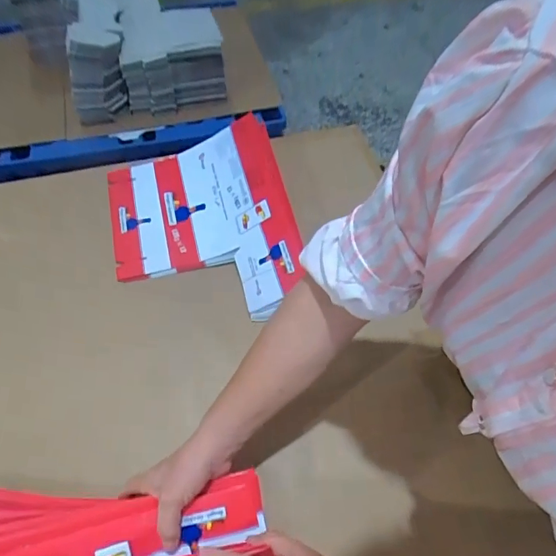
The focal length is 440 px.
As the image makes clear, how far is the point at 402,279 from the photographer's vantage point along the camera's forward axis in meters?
0.361

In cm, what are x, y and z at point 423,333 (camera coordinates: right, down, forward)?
(22.3, 8.5, 66.8)

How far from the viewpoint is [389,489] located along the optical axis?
22.05 inches

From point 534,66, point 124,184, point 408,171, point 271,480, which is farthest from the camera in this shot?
point 124,184

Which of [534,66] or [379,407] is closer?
[534,66]

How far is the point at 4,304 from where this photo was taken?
68.6 centimetres

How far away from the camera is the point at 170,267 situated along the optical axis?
70.3 centimetres

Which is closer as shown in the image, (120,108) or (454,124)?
(454,124)

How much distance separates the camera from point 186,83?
174.6cm

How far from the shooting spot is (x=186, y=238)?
734 mm

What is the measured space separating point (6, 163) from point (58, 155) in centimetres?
18.3

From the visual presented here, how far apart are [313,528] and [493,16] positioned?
55.4 cm

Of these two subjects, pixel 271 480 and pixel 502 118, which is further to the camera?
pixel 271 480

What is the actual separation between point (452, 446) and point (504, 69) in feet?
1.615

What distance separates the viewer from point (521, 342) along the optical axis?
0.290 m

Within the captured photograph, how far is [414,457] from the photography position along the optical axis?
57.2 cm

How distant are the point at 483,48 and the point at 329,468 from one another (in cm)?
49.9

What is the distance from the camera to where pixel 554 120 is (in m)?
0.224

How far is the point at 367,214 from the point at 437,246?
0.293 feet

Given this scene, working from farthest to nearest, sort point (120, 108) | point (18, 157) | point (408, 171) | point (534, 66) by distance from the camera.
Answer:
point (120, 108), point (18, 157), point (408, 171), point (534, 66)

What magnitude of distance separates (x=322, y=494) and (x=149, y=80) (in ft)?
5.444

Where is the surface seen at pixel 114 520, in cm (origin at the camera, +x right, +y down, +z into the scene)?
(-17.4, 25.9, 46.5)

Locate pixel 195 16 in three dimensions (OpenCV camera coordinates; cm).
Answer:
(-37.1, -117.3, 195.9)
